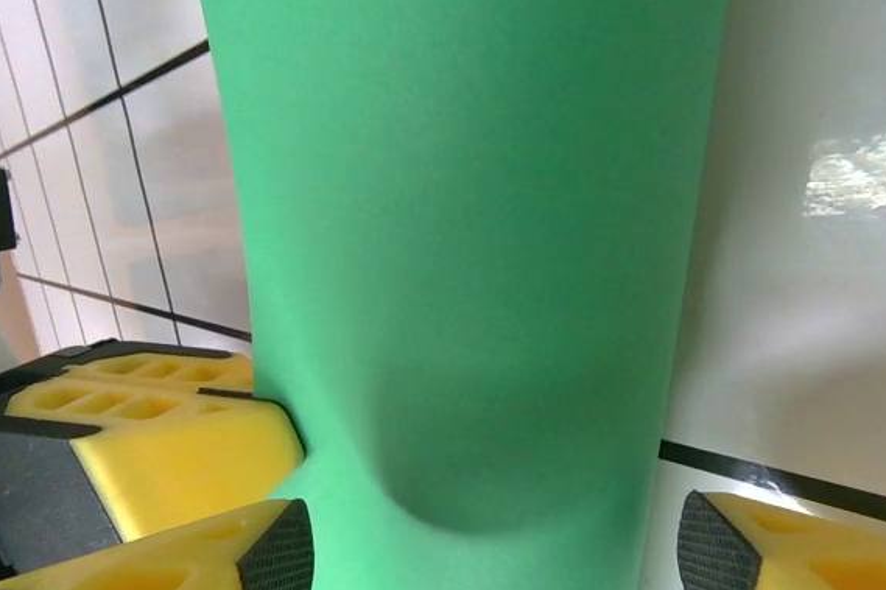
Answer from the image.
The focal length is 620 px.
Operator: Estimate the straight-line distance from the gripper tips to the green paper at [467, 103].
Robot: 2.4 in
